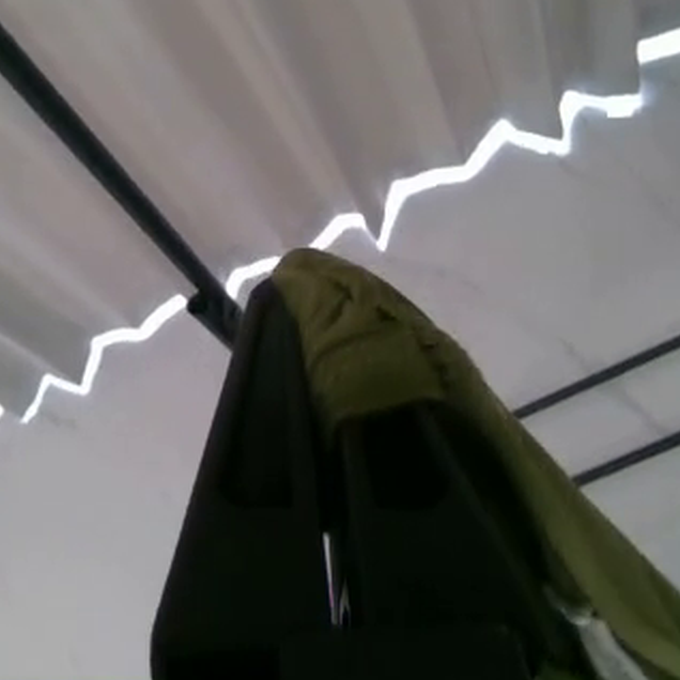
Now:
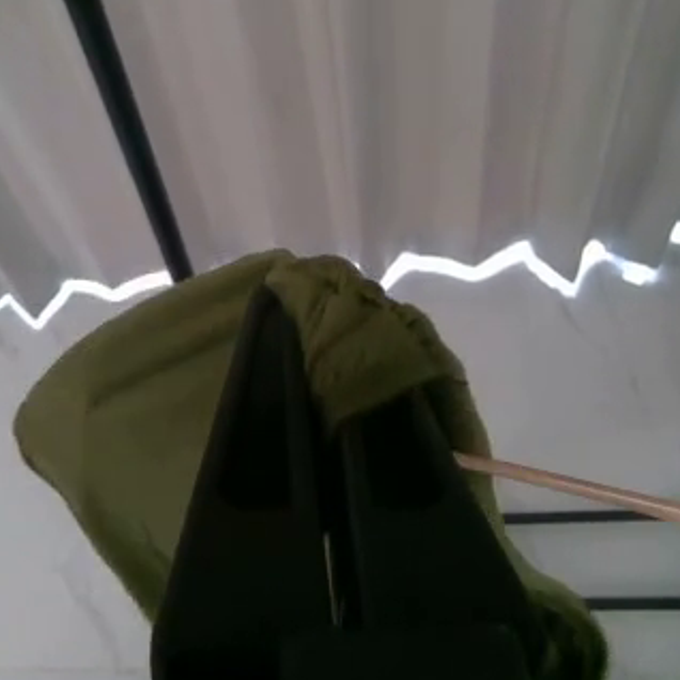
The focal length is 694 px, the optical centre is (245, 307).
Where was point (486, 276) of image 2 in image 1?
[479, 169]
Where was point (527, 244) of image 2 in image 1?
[504, 123]
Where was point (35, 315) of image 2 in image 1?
[78, 382]
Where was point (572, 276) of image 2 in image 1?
[559, 134]
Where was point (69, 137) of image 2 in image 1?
[40, 203]
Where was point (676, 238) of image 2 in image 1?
[645, 56]
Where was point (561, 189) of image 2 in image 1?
[512, 55]
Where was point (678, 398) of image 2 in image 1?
out of view
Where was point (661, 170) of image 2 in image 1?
out of view
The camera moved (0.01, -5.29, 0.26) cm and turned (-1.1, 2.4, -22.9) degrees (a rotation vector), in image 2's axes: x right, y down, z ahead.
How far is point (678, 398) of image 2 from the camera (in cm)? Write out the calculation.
Same point in image 1: out of view, so can't triangulate
Estimated depth ≈ 127.3 cm
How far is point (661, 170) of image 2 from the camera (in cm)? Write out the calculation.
Same point in image 1: out of view, so can't triangulate
Estimated depth ≈ 125.1 cm
